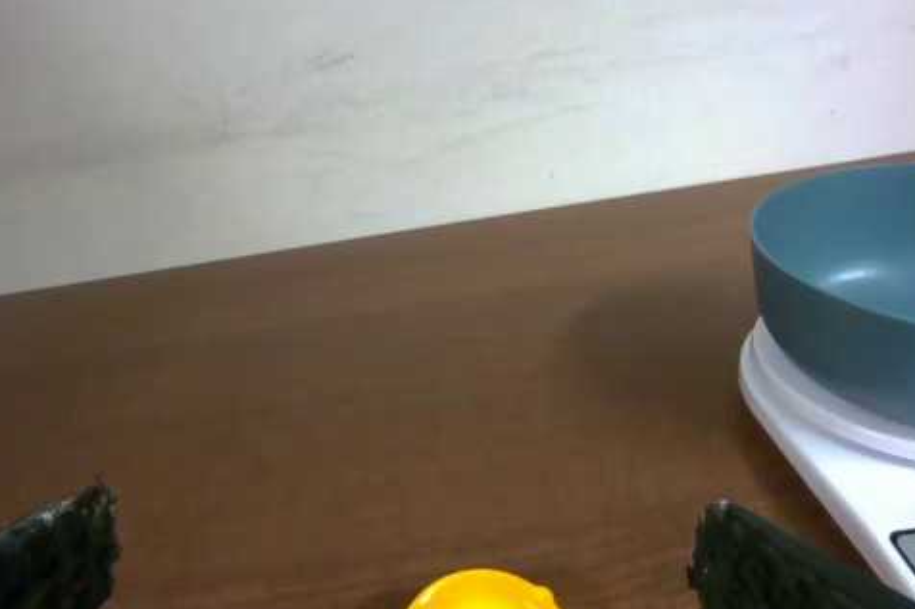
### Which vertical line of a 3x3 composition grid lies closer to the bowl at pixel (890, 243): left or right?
Right

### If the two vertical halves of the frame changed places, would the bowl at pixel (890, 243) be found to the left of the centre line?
Yes

